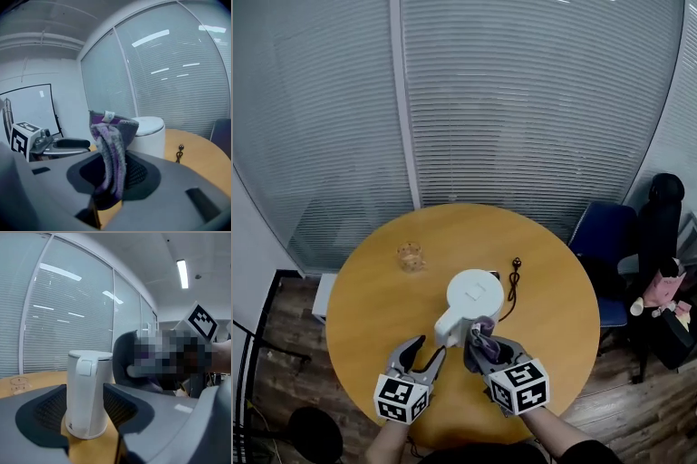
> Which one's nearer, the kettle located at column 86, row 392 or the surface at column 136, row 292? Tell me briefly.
The kettle located at column 86, row 392, by the look of it.
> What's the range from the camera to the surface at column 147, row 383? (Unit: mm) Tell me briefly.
The depth is 148 mm.
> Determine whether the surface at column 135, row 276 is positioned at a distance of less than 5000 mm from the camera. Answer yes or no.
Yes
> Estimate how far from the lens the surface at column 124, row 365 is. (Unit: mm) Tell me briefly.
Roughly 158 mm.
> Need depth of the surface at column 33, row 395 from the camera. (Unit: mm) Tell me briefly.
Estimated at 54 mm.
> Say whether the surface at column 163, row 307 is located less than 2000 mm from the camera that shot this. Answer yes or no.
No
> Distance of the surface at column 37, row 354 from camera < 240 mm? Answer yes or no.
No
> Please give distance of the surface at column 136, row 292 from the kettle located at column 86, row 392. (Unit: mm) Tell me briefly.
Estimated: 2344 mm.
